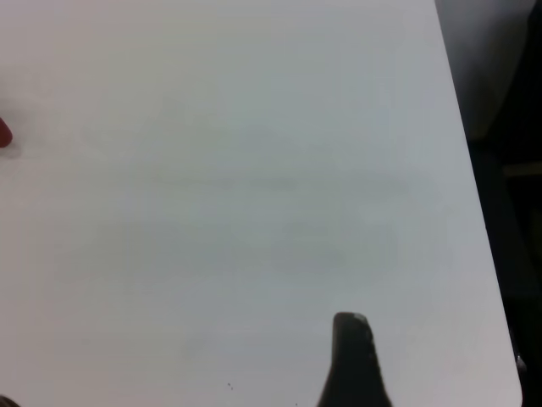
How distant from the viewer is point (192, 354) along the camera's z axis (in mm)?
462

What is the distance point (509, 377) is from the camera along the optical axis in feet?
1.50

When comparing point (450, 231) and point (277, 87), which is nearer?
point (450, 231)

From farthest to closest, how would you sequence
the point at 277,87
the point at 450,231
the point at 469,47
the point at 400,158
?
the point at 469,47, the point at 277,87, the point at 400,158, the point at 450,231

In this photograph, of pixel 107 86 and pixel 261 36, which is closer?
pixel 107 86

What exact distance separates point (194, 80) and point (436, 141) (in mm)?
291

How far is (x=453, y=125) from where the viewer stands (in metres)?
0.59

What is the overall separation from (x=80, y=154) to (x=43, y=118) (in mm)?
70

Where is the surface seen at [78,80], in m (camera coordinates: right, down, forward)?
(-0.222, -0.151, 0.615)

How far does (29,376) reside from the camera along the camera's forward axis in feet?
1.48

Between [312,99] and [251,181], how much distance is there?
136mm

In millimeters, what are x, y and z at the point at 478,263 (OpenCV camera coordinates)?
(209, 55, 512)

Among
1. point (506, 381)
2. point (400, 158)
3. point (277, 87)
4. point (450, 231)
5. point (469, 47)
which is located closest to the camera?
point (506, 381)

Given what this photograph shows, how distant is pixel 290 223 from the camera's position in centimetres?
52.8

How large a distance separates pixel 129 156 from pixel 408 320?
1.097ft

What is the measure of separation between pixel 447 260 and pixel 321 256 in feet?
0.41

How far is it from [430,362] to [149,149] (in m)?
0.36

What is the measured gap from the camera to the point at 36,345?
46.3cm

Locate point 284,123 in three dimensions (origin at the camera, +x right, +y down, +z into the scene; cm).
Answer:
(2.0, -9.7, 59.1)

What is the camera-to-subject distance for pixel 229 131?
1.916 feet

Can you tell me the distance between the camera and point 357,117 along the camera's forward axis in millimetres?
598

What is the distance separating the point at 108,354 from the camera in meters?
0.46

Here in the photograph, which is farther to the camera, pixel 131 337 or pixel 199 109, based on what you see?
pixel 199 109
